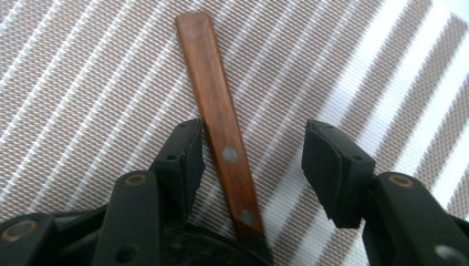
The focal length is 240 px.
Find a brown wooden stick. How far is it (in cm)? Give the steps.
Pixel: (194, 24)
Edge pixels: (206, 130), (237, 122)
Size in the image = √((237 − 206)² + (130 − 122)²) = 32 px
Physical size ≈ 1.2 cm
Distance from the camera = focal length × physical size / size in the image = 240 × 1.2 / 32 = 9.0 cm
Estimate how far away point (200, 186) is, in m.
0.107
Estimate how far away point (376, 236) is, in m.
0.066
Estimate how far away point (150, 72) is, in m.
0.107
